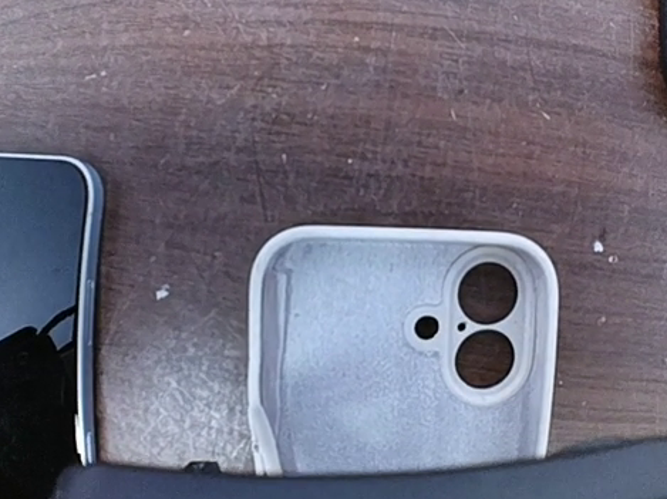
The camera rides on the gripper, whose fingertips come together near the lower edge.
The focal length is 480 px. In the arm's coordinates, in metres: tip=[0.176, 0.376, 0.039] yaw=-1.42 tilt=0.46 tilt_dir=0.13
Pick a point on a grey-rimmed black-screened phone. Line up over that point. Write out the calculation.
Grey-rimmed black-screened phone: at (16, 216)
Where the gripper would land: (389, 443)
Gap right in the picture ≈ -0.110 m
Gap up in the picture ≈ 0.063 m
Picture right, in the arm's axes = (cos(yaw), sin(yaw)) = (cos(-1.42), sin(-1.42)) = (0.150, -0.989)
Picture up, in the arm's axes = (-sin(yaw), cos(yaw)) = (0.989, 0.150)
Move = gap right * picture right + gap up * picture up = -0.110 * (0.150, -0.989) + 0.063 * (0.989, 0.150) = (0.046, 0.118) m
Target = tip + move = (0.176, 0.376) + (0.046, 0.118) = (0.222, 0.494) m
Distance to move = sqrt(0.046^2 + 0.118^2) = 0.127 m
Already lined up (within 0.02 m)? 0.127 >= 0.02, so no
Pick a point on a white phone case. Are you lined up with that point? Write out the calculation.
White phone case: at (351, 395)
Where the gripper would land: (389, 443)
Gap right in the picture ≈ -0.010 m
Gap up in the picture ≈ 0.015 m
Picture right, in the arm's axes = (cos(yaw), sin(yaw)) = (cos(-1.42), sin(-1.42)) = (0.150, -0.989)
Picture up, in the arm's axes = (-sin(yaw), cos(yaw)) = (0.989, 0.150)
Move = gap right * picture right + gap up * picture up = -0.010 * (0.150, -0.989) + 0.015 * (0.989, 0.150) = (0.013, 0.012) m
Target = tip + move = (0.176, 0.376) + (0.013, 0.012) = (0.189, 0.388) m
Distance to move = sqrt(0.013^2 + 0.012^2) = 0.018 m
Lined up (within 0.02 m)? 0.018 < 0.02, so yes
